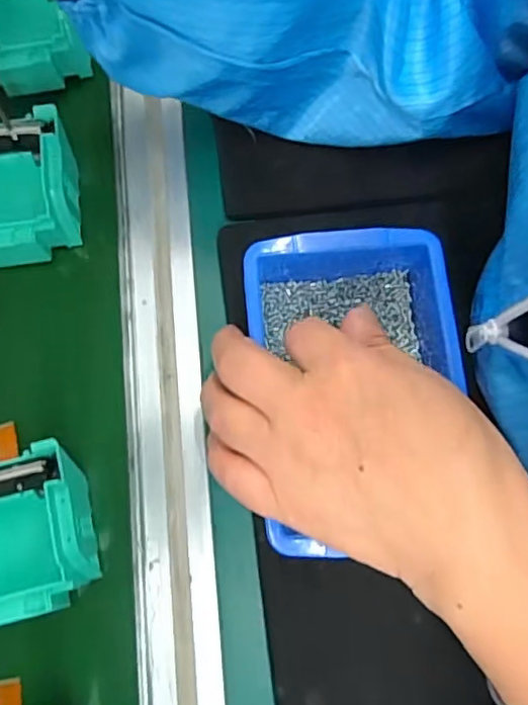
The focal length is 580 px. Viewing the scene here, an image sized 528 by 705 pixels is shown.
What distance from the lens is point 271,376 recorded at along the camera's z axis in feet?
0.823

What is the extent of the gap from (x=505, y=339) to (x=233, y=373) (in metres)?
0.122

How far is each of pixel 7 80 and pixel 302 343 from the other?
0.259 meters

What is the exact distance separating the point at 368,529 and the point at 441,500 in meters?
0.031

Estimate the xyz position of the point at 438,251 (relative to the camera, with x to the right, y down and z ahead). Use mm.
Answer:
(85, -50, 285)

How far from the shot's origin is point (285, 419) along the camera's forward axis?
244mm

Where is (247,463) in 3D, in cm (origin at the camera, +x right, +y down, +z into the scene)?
(-0.7, 4.7, 25.3)

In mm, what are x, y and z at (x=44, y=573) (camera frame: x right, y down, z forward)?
(-110, 109, 296)

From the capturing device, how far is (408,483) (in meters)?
0.225

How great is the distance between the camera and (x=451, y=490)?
0.224m

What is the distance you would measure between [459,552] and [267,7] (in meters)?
0.227

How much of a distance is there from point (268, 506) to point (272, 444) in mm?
27

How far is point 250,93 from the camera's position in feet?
0.942

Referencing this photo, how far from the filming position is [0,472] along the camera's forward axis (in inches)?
11.64

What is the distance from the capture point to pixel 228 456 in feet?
0.846

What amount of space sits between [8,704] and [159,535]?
0.353 feet

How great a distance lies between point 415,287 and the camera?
31.7 centimetres

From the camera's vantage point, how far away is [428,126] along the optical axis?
300 millimetres
